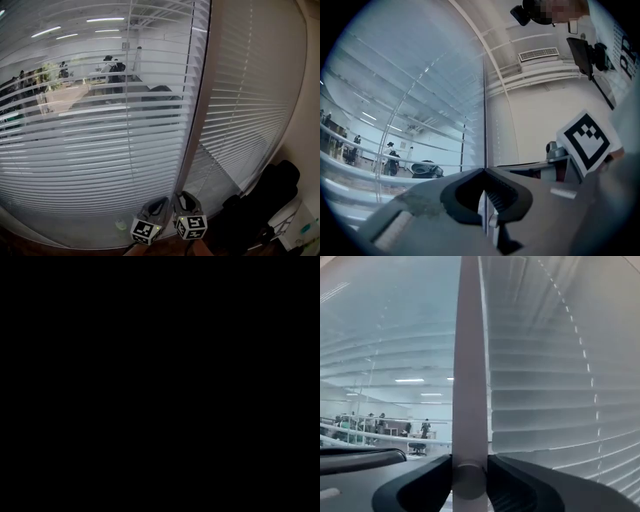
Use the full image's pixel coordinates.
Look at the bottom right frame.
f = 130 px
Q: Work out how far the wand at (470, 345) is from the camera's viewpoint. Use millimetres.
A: 125 mm
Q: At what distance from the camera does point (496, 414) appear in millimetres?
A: 146 mm
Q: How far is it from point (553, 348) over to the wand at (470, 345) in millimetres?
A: 125 mm
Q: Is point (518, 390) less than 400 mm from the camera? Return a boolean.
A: true
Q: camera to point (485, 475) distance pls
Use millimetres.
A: 92 mm
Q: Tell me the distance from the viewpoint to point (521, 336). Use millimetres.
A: 179 mm
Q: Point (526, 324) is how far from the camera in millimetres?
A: 187 mm
